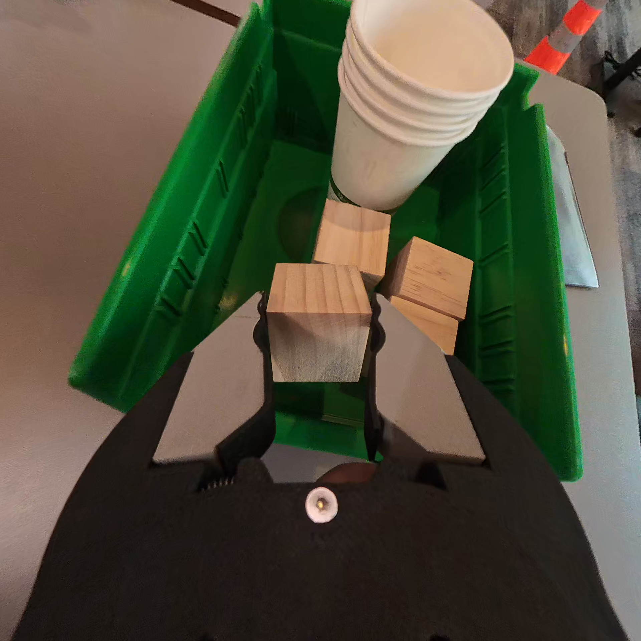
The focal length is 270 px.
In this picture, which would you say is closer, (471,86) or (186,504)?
(186,504)

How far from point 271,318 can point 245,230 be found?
0.459 ft

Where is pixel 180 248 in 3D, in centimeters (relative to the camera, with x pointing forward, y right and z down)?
(14.2, -7.4, -3.8)

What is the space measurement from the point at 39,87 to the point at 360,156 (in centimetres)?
30.8

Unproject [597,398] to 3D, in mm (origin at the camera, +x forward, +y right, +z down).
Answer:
(250, 258, 73)

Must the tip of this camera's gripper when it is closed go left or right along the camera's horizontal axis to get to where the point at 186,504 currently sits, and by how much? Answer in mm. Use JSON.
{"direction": "left", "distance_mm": 24}

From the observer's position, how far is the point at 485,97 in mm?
132

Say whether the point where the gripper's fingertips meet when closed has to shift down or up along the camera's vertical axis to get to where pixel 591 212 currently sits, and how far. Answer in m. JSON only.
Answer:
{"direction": "up", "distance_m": 0.115}

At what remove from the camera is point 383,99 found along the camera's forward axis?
136mm

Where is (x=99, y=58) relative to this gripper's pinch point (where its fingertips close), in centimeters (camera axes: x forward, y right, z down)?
(11.2, -21.7, -24.4)

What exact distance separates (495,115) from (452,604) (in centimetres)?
31.3

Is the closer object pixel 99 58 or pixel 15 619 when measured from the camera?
pixel 15 619

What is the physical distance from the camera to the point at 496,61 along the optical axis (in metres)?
0.14

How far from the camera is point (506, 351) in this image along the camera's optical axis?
6.48 inches

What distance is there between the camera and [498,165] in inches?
8.38

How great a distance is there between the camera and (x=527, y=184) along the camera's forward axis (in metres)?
0.18

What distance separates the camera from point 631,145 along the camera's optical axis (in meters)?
1.73

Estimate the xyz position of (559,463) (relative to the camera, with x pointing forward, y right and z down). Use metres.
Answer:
(0.125, 0.111, 0.066)

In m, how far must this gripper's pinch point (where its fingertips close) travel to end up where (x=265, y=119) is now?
0.18

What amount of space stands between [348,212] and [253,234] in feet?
0.29

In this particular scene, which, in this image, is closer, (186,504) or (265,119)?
(186,504)

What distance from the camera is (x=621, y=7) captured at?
2300mm

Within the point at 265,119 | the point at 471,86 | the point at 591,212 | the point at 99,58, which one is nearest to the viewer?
the point at 471,86

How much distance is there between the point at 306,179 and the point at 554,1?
139.69 inches

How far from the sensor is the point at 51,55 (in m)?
0.26

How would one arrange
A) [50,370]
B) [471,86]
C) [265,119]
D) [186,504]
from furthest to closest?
[265,119] → [50,370] → [471,86] → [186,504]

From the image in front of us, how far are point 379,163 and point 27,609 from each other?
208 millimetres
